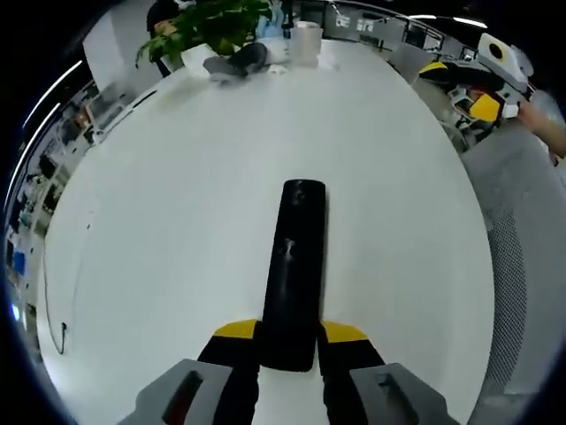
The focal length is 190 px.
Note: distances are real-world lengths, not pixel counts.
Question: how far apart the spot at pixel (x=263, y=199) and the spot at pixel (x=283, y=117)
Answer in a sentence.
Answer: The spot at pixel (x=263, y=199) and the spot at pixel (x=283, y=117) sit about 14.5cm from each other.

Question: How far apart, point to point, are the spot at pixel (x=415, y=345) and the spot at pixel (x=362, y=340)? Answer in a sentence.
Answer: Measured point to point, the spot at pixel (x=415, y=345) and the spot at pixel (x=362, y=340) are 8.0cm apart.

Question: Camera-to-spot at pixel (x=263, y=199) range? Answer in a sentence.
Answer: Measured from the camera, the spot at pixel (x=263, y=199) is 17.1cm away.

